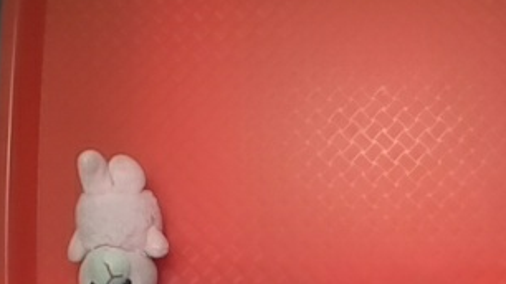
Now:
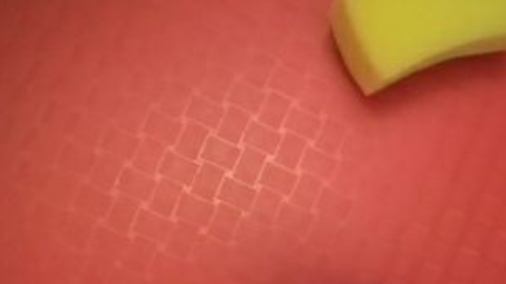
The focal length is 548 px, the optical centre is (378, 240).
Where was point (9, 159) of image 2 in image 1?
[435, 24]
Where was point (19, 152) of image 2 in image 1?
[440, 23]
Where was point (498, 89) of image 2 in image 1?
out of view
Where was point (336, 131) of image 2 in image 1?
out of view
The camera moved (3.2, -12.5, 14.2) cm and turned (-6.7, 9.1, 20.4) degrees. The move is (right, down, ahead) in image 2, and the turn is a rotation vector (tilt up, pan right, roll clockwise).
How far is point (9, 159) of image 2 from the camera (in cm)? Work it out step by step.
Match in image 1: (435, 24)
Lens distortion: too large to triangulate
Depth by eye ≈ 13.6 cm
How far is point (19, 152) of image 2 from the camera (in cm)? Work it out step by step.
Match in image 1: (440, 23)
Lens distortion: too large to triangulate
Depth by eye ≈ 13.6 cm
